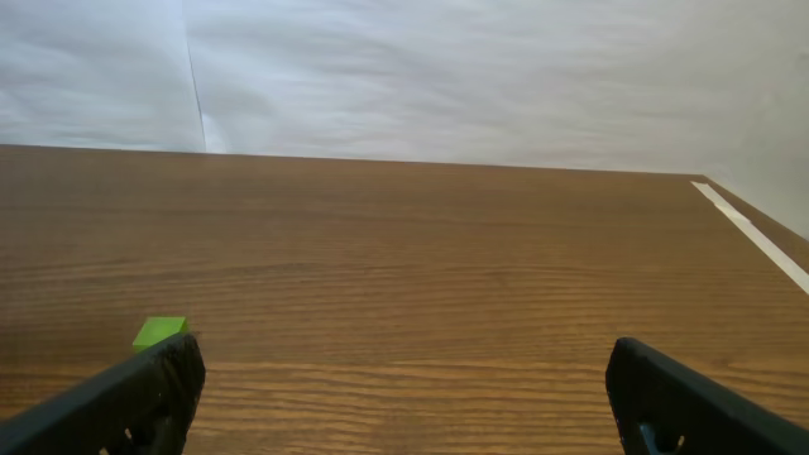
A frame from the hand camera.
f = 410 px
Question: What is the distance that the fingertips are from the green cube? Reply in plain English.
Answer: The green cube sits 10.3in from the gripper's fingertips.

